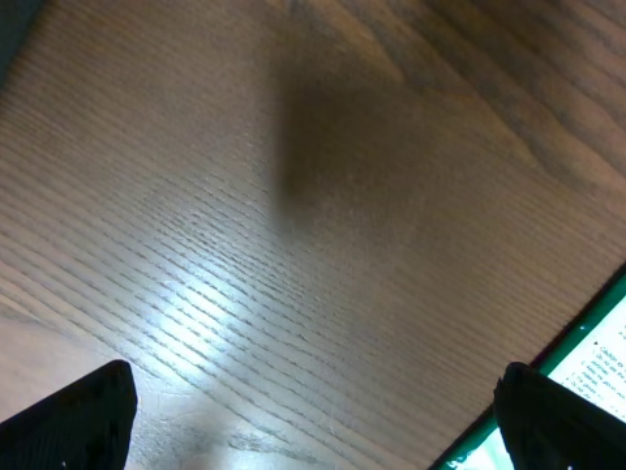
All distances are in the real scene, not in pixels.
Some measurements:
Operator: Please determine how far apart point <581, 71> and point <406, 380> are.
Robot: about 16.9 cm
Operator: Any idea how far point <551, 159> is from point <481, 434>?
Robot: about 14.1 cm
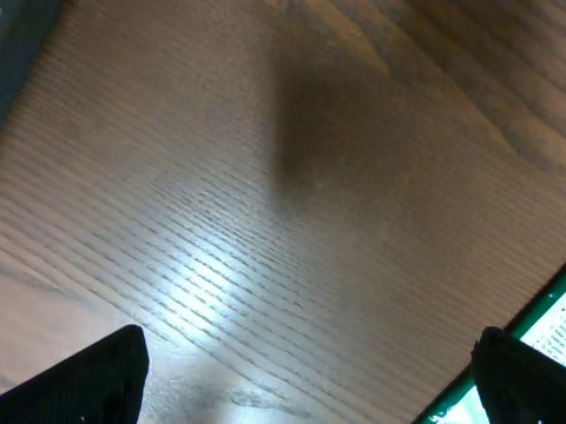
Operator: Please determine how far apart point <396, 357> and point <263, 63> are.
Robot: about 17.4 cm
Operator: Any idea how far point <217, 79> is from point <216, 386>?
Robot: about 16.8 cm
